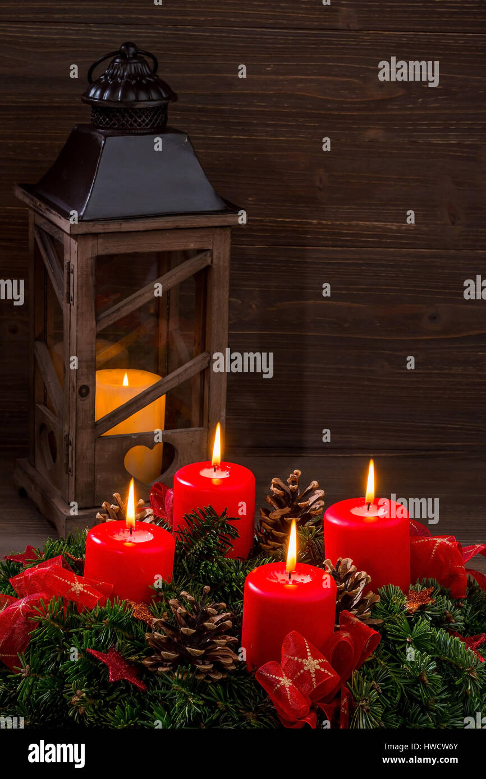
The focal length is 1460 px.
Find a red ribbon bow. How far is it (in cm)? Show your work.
Position in the image: (317, 673)
Edges: (277, 710), (370, 628)
Size in pixels = sqrt((370 - 277)^2 + (710 - 628)^2) = 124 px
Actual size ≈ 8.5 cm
Distance from the camera = focal length * actual size / size in pixels = 1460 * 8.5 / 124 = 100.1 cm
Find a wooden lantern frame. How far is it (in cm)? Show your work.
Position in the image: (80, 324)
Edges: (64, 534), (153, 217)
Size in pixels = sqrt((153 - 64)^2 + (534 - 217)^2) = 329 px
Actual size ≈ 33.5 cm
Distance from the camera = focal length * actual size / size in pixels = 1460 * 33.5 / 329 = 148.7 cm
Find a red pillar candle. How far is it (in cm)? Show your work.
Position in the image: (285, 608)
Edges: (243, 647), (325, 573)
Size in pixels = sqrt((325 - 243)^2 + (647 - 573)^2) = 110 px
Actual size ≈ 7.7 cm
Distance from the camera = focal length * actual size / size in pixels = 1460 * 7.7 / 110 = 102.2 cm
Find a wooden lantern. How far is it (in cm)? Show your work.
Position in the image: (121, 300)
Edges: (94, 522), (140, 54)
Size in pixels = sqrt((140 - 94)^2 + (522 - 54)^2) = 470 px
Actual size ≈ 47.6 cm
Distance from the camera = focal length * actual size / size in pixels = 1460 * 47.6 / 470 = 147.9 cm
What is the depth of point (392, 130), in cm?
170.3
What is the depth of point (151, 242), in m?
1.436
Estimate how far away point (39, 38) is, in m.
1.635
